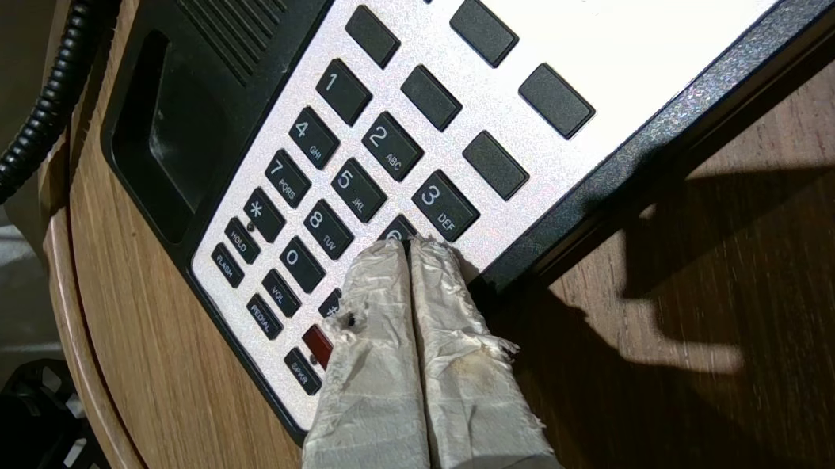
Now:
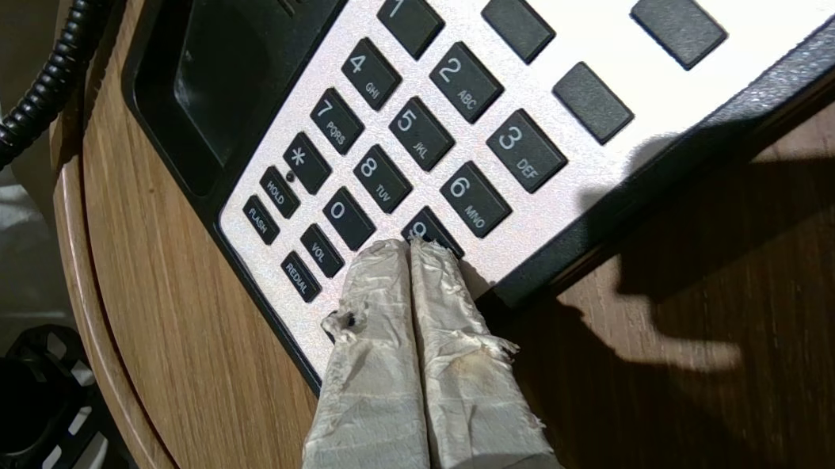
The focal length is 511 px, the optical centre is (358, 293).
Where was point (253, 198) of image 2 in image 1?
[220, 245]
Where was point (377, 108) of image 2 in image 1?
[320, 168]
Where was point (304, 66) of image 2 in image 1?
[257, 130]
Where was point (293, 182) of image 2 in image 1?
[253, 232]
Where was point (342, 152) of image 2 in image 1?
[293, 205]
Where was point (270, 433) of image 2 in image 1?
[249, 461]
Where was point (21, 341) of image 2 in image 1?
[17, 377]
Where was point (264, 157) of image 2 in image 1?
[229, 208]
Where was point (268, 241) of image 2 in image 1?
[234, 284]
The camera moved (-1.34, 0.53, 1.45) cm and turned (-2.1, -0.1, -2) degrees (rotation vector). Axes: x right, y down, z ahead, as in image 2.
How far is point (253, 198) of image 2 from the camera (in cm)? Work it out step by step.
Same point in image 1: (220, 245)
Lens distortion: small
Without the rotation = (220, 245) rotated by (2.1, 0.1, 2) degrees = (222, 221)
Shift in x = 222 - 253 = -31 px
Pixels from centre = 222 - 358 = -136 px
Depth = (focal length · move right - pixels from centre · move ahead) / shift = (511 · (-1.34) - (-136) · 1.45) / (-31) = (-684.74 - (-197.2)) / (-31) = -487.54 / (-31) = 15.7 cm
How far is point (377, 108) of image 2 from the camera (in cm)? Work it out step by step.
Same point in image 1: (320, 168)
Lens distortion: small
Without the rotation = (320, 168) rotated by (2.1, 0.1, 2) degrees = (325, 147)
Shift in x = 325 - 377 = -52 px
Pixels from centre = 325 - 358 = -33 px
Depth = (focal length · move right - pixels from centre · move ahead) / shift = (511 · (-1.34) - (-33) · 1.45) / (-52) = (-684.74 - (-47.85)) / (-52) = -636.89 / (-52) = 12.2 cm
